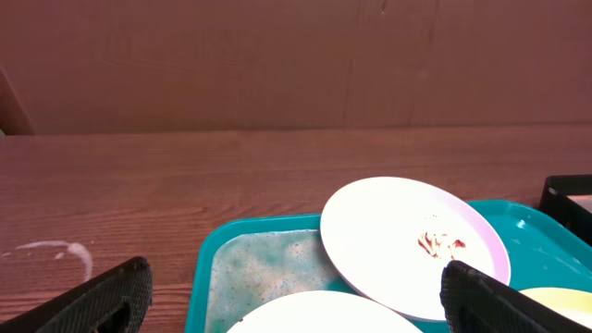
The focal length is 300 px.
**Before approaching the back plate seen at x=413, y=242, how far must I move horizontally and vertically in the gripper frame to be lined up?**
right by 130 mm and down by 150 mm

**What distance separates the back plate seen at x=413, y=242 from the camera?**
333 mm

